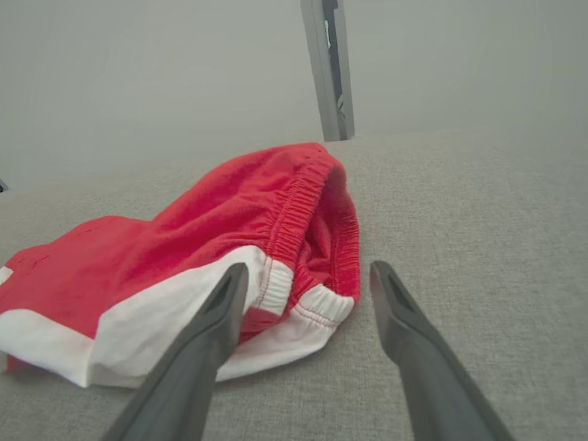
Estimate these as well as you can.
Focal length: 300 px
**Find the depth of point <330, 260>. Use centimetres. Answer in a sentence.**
The distance from the camera to point <330, 260> is 16.5 centimetres.

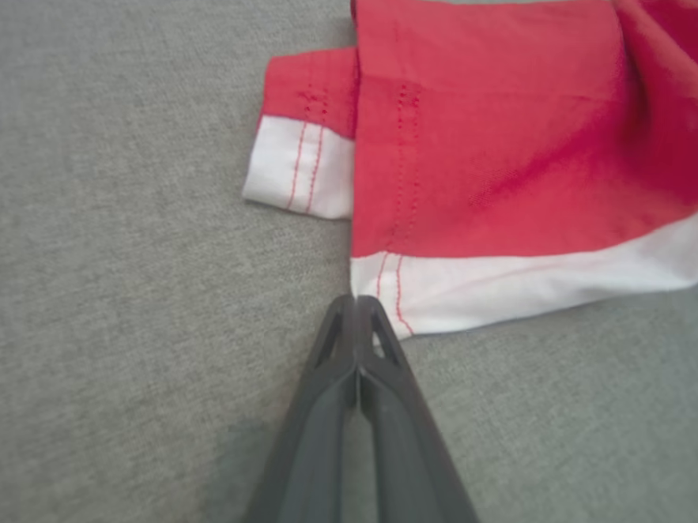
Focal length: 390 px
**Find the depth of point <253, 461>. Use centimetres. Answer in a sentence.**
The distance from the camera to point <253, 461> is 8.6 centimetres.

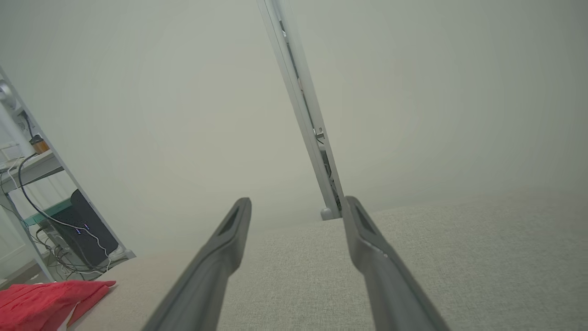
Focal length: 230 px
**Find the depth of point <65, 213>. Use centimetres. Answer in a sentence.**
The distance from the camera to point <65, 213> is 145.6 centimetres.

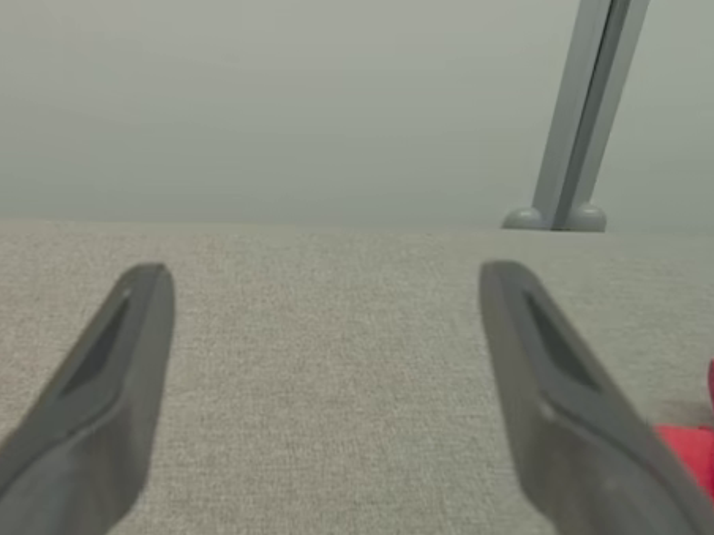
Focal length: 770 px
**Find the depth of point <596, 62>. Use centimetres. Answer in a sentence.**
The distance from the camera to point <596, 62> is 73.4 centimetres.

